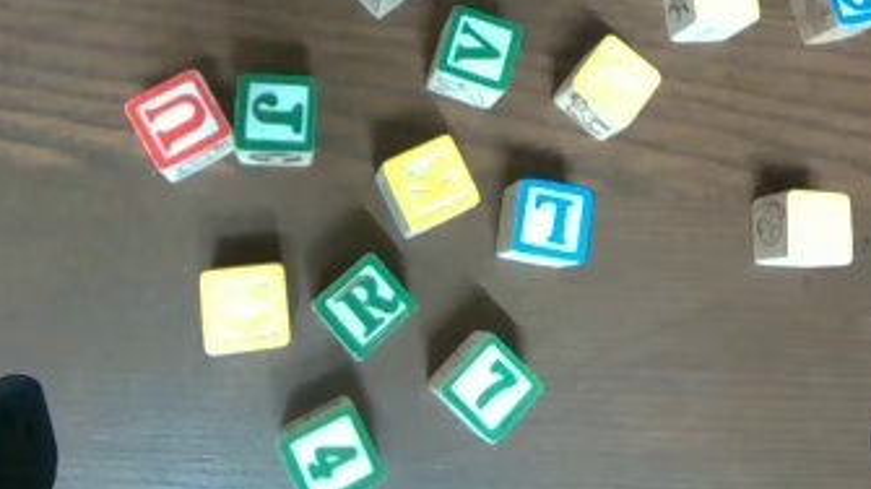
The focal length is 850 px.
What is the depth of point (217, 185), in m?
0.34
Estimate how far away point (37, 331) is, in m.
0.32
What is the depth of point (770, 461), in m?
0.36
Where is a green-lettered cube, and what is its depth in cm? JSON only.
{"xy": [328, 451], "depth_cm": 30.3}
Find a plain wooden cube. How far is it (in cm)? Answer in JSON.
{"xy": [802, 217], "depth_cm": 35.6}
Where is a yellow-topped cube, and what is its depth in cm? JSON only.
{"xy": [240, 292], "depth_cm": 30.9}
